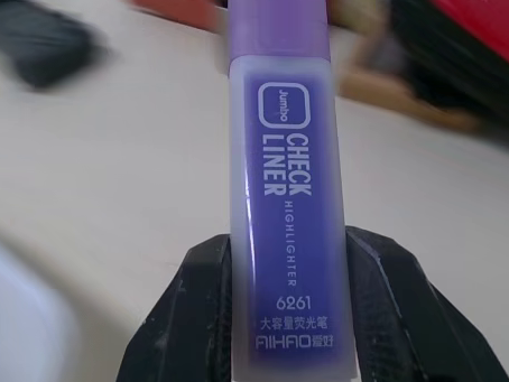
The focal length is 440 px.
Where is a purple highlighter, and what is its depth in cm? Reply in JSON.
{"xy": [287, 171], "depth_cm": 9.5}
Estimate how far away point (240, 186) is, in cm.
9.5
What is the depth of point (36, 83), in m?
0.42
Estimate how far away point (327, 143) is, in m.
0.10
